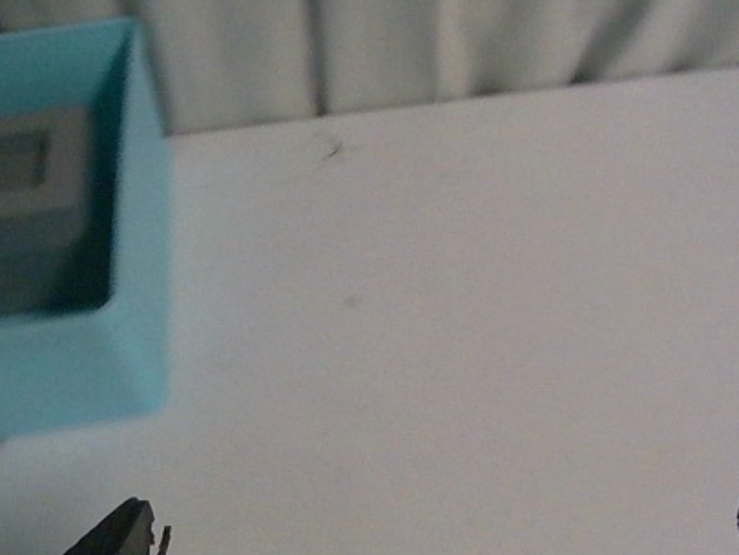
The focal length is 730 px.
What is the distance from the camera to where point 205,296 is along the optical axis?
0.451 metres

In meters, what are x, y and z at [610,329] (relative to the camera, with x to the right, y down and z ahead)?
(0.141, 0.031, 0.427)

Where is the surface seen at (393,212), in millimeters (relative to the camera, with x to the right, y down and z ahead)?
(16, -42, 491)

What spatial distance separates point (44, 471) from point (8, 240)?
126 millimetres

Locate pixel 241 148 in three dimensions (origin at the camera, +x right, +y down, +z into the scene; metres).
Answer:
(-0.093, -0.093, 0.536)

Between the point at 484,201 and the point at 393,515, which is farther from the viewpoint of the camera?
the point at 484,201

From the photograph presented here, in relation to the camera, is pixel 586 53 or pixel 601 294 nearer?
pixel 601 294

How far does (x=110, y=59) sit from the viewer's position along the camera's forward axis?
47.0 cm

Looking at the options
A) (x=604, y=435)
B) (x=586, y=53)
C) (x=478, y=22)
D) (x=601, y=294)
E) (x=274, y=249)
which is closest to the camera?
(x=604, y=435)

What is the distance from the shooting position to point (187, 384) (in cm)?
41.2

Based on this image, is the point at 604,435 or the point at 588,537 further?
the point at 604,435

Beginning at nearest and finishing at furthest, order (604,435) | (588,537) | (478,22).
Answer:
(588,537), (604,435), (478,22)

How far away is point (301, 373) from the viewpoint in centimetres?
41.4

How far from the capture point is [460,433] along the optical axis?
15.27 inches

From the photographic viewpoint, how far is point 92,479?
376 millimetres

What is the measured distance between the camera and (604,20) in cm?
54.0

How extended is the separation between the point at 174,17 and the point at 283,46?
0.076m

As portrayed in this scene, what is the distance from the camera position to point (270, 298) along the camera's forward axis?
45.0 centimetres

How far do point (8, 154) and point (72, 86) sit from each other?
3.28 inches

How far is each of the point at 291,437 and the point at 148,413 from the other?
8.1cm

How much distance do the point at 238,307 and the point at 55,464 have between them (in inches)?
5.39

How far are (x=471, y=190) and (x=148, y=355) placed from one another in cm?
24.5

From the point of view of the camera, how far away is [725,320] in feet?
1.403
